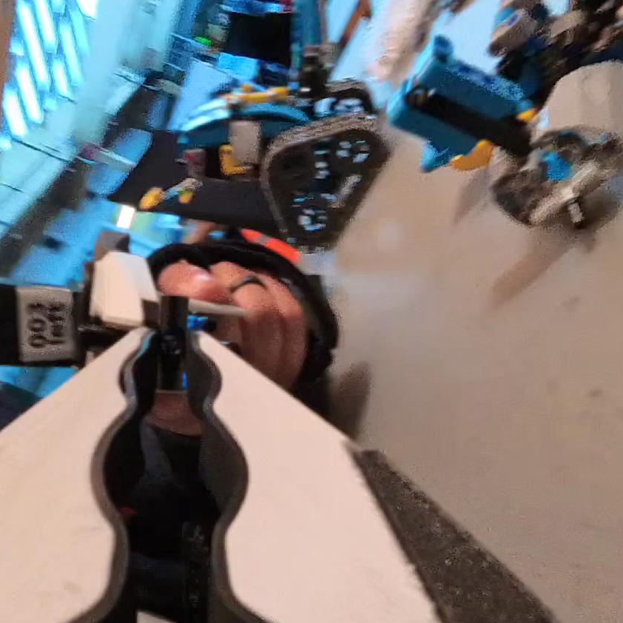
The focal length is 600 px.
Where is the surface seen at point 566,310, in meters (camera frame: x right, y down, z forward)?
(0.076, 0.002, 0.213)

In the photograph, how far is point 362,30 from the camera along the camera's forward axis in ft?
3.16

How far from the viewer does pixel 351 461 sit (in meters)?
0.09

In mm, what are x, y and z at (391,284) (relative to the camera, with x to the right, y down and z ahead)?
(40, -12, 365)

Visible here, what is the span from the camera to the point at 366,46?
0.67m

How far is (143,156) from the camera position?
146.6cm

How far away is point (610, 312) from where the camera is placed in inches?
7.63

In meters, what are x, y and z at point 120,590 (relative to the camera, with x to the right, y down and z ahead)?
(-0.023, 0.034, 0.065)

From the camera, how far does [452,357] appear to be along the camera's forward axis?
0.26 m

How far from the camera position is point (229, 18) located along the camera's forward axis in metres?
3.05

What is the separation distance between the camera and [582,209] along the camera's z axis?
231 millimetres

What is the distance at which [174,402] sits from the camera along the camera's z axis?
277 mm
